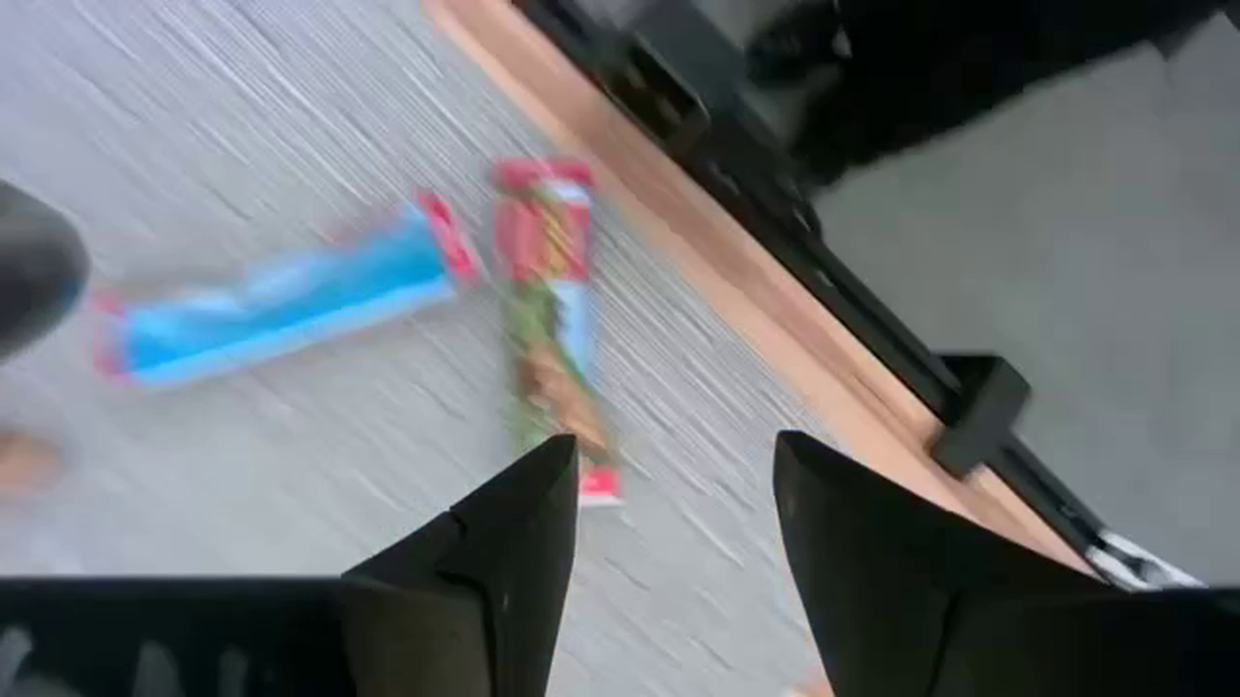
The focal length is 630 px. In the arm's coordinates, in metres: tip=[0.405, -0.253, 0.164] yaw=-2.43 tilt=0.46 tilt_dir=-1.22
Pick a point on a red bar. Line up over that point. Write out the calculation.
Red bar: at (553, 332)
Going straight down, the gripper lands at: (582, 426)
Gap right in the image ≈ -0.014 m
Gap up in the image ≈ 0.040 m
Image right, in the arm's axes = (cos(yaw), sin(yaw)) = (cos(-2.43), sin(-2.43)) = (-0.757, -0.653)
Image up, in the arm's axes = (-sin(yaw), cos(yaw)) = (0.653, -0.757)
Move = gap right × image right + gap up × image up = -0.014 × (-0.757, -0.653) + 0.040 × (0.653, -0.757) = (0.037, -0.021) m
Target = tip + move = (0.405, -0.253) + (0.037, -0.021) = (0.442, -0.274) m
Distance to move = √(0.037² + (-0.021)²) = 0.043 m
Already lined up (within 0.02 m)? 0.043 ≥ 0.02, so no
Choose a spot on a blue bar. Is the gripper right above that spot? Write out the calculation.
Blue bar: at (272, 308)
Going straight down, the gripper lands at: (582, 426)
Gap right in the image ≈ -0.127 m
Gap up in the image ≈ 0.049 m
Image right, in the arm's axes = (cos(yaw), sin(yaw)) = (cos(-2.43), sin(-2.43)) = (-0.757, -0.653)
Image up, in the arm's axes = (-sin(yaw), cos(yaw)) = (0.653, -0.757)
Move = gap right × image right + gap up × image up = -0.127 × (-0.757, -0.653) + 0.049 × (0.653, -0.757) = (0.128, 0.046) m
Target = tip + move = (0.405, -0.253) + (0.128, 0.046) = (0.533, -0.207) m
Distance to move = √(0.128² + 0.046²) = 0.136 m
Lined up (within 0.02 m)? 0.136 ≥ 0.02, so no
